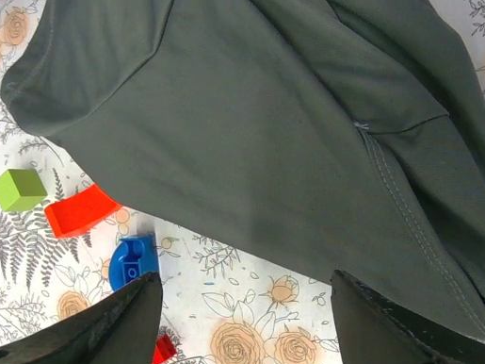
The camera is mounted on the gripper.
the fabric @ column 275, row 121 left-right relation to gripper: right
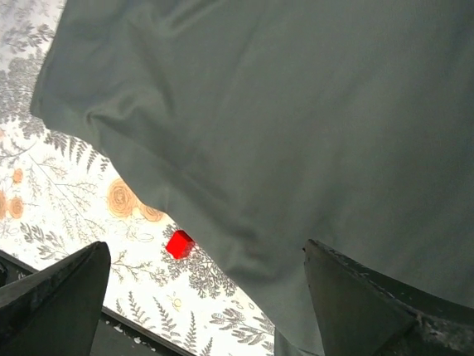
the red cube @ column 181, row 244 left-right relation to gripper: left
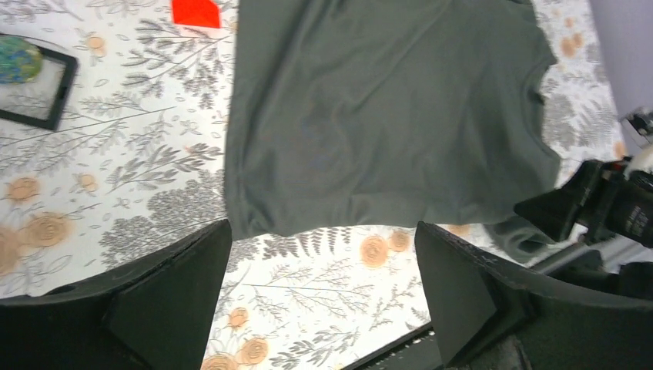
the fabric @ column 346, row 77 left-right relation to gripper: right
